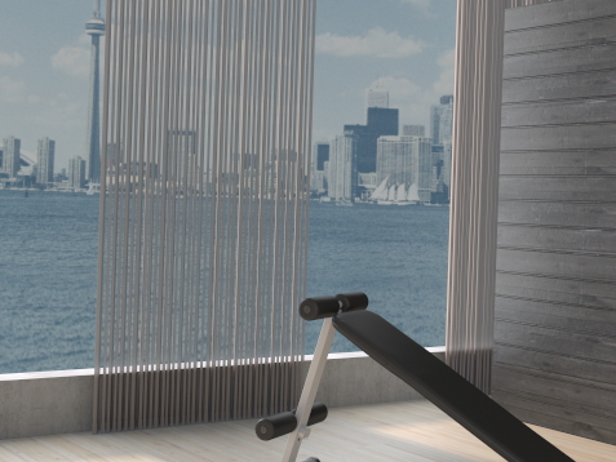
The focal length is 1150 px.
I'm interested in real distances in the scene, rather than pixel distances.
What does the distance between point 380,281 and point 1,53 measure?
1305cm

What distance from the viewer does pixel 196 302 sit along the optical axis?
18.4 feet

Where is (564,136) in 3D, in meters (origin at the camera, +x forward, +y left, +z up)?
(5.55, -1.27, 0.47)

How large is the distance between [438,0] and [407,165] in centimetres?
520

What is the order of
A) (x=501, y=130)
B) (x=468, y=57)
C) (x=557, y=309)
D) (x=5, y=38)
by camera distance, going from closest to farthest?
1. (x=557, y=309)
2. (x=501, y=130)
3. (x=468, y=57)
4. (x=5, y=38)

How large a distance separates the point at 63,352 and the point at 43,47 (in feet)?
29.8

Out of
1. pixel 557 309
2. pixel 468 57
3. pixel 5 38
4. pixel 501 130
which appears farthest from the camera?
pixel 5 38

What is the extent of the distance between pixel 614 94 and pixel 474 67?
1.30m

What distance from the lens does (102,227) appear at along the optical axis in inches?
211

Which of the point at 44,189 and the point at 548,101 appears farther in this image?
the point at 44,189

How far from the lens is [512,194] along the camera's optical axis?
5879mm

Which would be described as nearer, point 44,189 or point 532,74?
point 532,74

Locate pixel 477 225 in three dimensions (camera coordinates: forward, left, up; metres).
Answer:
(6.49, -0.97, 0.03)

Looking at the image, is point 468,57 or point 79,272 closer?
point 468,57

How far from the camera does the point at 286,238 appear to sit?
19.2 ft

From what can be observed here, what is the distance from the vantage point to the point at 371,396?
246 inches

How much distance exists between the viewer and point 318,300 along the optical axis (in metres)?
4.16

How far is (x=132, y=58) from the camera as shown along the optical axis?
5.39m

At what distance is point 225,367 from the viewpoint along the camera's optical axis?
18.7ft

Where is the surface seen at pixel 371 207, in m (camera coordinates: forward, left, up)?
(35.19, -1.95, 0.73)

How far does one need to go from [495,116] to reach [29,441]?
308 centimetres

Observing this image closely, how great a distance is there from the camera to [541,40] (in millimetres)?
5697

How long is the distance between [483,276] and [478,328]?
0.30m
